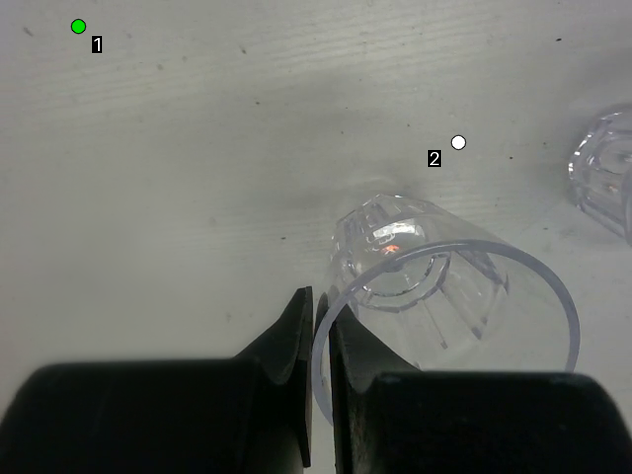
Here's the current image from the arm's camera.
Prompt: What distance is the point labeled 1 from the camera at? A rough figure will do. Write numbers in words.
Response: Nineteen centimetres.

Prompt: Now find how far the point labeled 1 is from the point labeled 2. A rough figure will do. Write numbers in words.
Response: Twenty centimetres.

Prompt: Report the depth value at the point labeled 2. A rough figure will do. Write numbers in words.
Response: Twenty-one centimetres.

